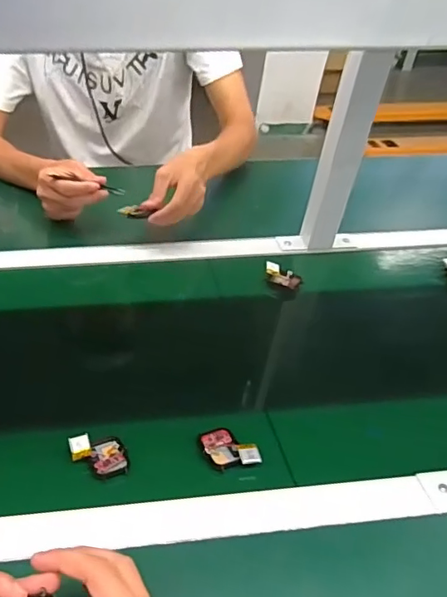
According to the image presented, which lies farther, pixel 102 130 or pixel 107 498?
pixel 102 130

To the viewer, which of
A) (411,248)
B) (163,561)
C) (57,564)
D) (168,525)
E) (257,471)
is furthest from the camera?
(411,248)

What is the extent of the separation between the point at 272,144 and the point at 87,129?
6.250 feet

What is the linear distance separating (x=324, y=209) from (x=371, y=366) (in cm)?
28.7

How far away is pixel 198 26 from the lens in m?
0.228

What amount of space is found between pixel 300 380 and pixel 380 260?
0.256 m

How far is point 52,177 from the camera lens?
729 mm

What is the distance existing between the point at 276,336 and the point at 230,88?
44.4 cm

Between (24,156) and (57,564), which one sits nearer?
(57,564)

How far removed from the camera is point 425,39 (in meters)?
0.262

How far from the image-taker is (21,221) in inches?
30.98

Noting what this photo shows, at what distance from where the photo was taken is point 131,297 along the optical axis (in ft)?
2.788

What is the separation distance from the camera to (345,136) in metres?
0.719

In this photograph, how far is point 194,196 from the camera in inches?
29.30

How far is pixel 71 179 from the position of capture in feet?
2.428

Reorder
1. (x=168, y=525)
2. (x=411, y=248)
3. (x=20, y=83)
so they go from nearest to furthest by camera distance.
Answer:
(x=168, y=525) < (x=411, y=248) < (x=20, y=83)

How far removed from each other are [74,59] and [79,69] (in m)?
0.017

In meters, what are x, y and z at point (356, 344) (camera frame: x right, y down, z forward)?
(0.214, 0.087, 0.904)

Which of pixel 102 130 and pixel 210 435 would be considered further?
pixel 102 130

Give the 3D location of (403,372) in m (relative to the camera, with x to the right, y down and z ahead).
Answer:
(0.275, 0.127, 0.857)

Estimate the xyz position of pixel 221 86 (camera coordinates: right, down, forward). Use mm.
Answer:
(-17, -361, 975)

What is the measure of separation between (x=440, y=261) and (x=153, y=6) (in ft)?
2.233

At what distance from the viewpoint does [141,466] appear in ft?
1.531
